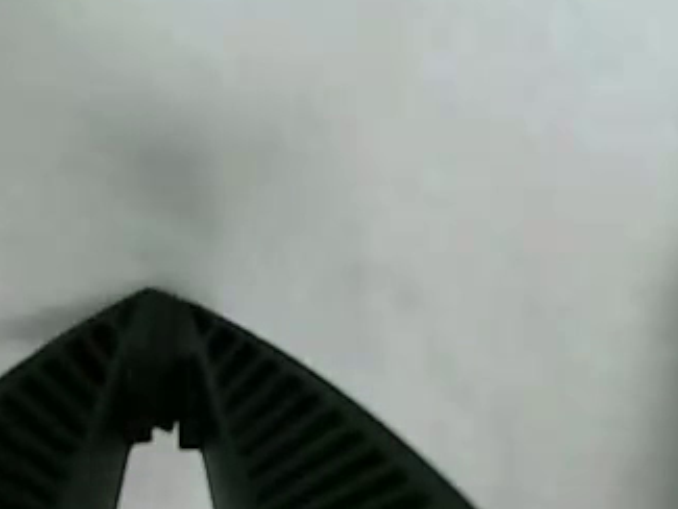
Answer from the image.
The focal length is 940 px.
the surface at (428,34) depth from viewpoint - 106mm
the surface at (491,409) depth from viewpoint - 132mm
the surface at (555,270) depth from viewpoint - 123mm
the surface at (666,188) depth from viewpoint - 119mm
the surface at (140,220) depth from viewpoint - 113mm
the surface at (188,501) depth from viewpoint - 134mm
the surface at (576,30) z-depth - 108mm
